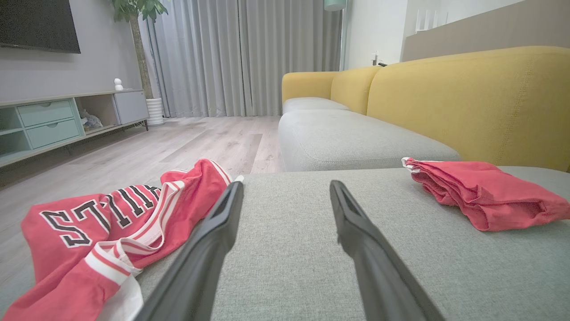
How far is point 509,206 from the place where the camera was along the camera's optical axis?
266 mm

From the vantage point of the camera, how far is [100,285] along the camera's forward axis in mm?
175

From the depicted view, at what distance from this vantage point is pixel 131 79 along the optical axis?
2.853 meters

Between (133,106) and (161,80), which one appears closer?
(133,106)

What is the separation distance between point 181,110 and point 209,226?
4141mm

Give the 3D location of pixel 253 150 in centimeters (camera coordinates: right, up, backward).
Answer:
(-27.4, 17.5, -190.9)

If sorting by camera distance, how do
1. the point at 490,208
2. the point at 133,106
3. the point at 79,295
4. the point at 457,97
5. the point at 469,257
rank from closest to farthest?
the point at 79,295, the point at 469,257, the point at 490,208, the point at 457,97, the point at 133,106

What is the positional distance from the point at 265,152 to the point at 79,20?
235.8cm

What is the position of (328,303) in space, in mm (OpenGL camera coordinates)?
(40, -121, -193)

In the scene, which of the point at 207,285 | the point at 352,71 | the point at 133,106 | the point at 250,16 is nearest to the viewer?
the point at 207,285

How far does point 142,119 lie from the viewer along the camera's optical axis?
2.590 meters

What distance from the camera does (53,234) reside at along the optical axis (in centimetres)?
20.8

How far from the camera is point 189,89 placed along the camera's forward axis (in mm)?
3592

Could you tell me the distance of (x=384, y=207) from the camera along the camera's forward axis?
32.0 cm

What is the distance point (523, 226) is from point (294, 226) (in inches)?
11.23

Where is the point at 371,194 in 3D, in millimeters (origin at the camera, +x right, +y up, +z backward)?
(143, -41, -359)

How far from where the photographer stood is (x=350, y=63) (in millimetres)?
2971

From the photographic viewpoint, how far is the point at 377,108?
149.7 centimetres

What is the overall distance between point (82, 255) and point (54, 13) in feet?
8.998

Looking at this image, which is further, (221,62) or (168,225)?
(221,62)

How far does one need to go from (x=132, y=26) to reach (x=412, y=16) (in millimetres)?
3121

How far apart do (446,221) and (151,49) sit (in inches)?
169.32
